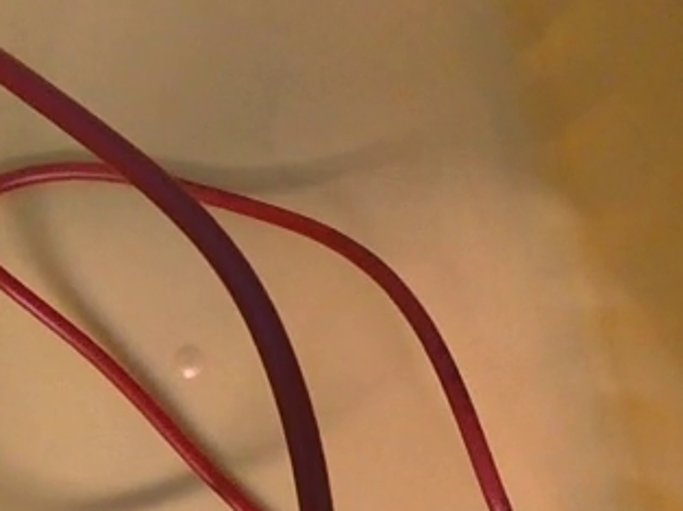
How long would a straight line from the surface at (325, 46) to the surface at (5, 225) be (mm)? Roughly is fine. Use a full sentence.

The vector from the surface at (325, 46) to the surface at (5, 225) has a length of 66 mm.

the camera and the surface at (366, 22) more than 300 mm apart? Answer yes or no.

No.

How far is the surface at (647, 468) from where the picture was taken (mm)? Roughly is fine. Use a full sentence.

The surface at (647, 468) is at a depth of 142 mm.

distance from camera to the surface at (325, 46) (mm)? Roughly is fine. Use a full sentence.

The distance between the lens and the surface at (325, 46) is 156 mm.

Estimate the camera's range to the surface at (377, 229). Use mm. Roughly is fine. Use a full sentence.

The surface at (377, 229) sits 155 mm from the camera.

Ranking the surface at (668, 175) and the surface at (5, 225) by distance from the camera, which comes out farther? Use a full sentence.

From the camera's viewpoint, the farther of the surface at (668, 175) and the surface at (5, 225) is the surface at (5, 225).

Find the depth of the surface at (253, 496). Use mm. Roughly is fine. Use a full sentence.

The distance between the lens and the surface at (253, 496) is 153 mm.

